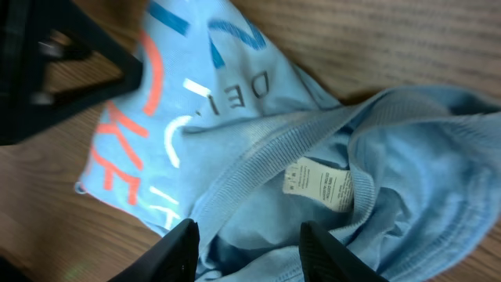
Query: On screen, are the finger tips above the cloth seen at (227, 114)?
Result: no
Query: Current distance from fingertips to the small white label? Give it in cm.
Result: 7.6
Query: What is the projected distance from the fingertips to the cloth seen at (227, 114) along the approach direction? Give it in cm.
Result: 7.7
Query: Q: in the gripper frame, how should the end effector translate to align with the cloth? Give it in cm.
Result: 1.3 to the left and 2.0 up
